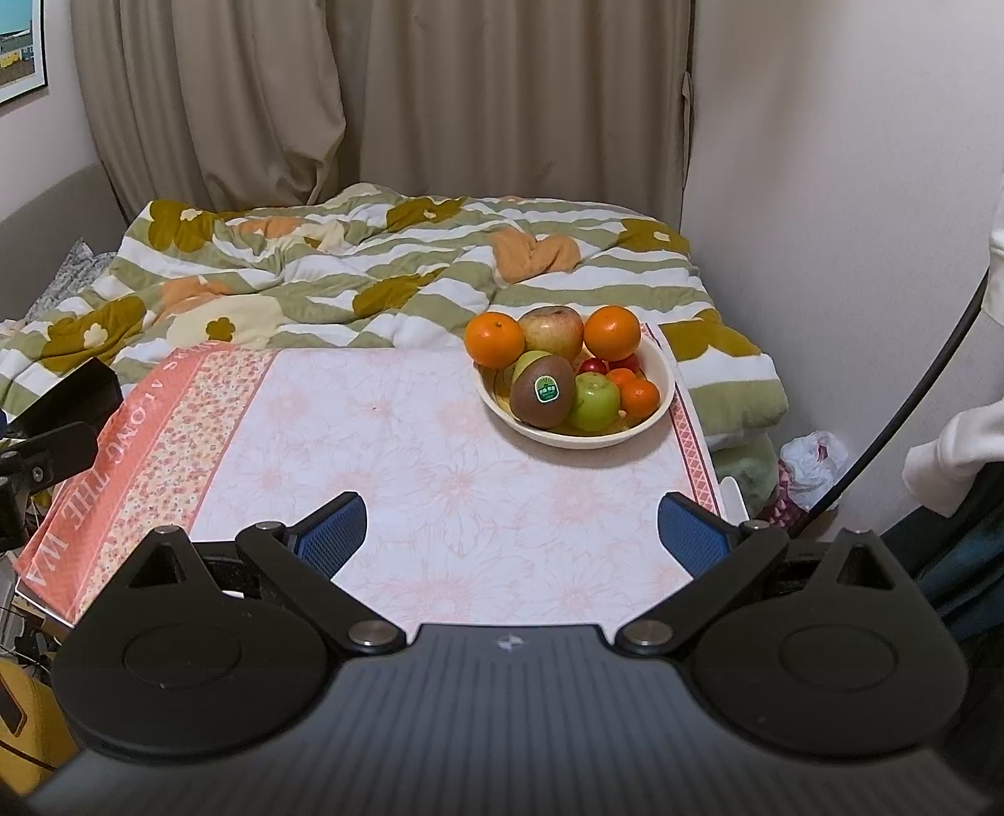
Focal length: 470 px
(1) Give your best guess for how wide the kiwi located at (541, 398) is.
A) 52 millimetres B) 36 millimetres
Solution: A) 52 millimetres
(2) Estimate the orange located at (493, 338)'s real width, not how big it looks in the image.
A) 112 millimetres B) 80 millimetres C) 57 millimetres
Solution: C) 57 millimetres
(3) When you look at this picture and think about how far things are from the camera, which would you say is nearer, the kiwi located at (541, 398) or the white bowl located at (650, 352)?
A) the white bowl B) the kiwi
Solution: B) the kiwi
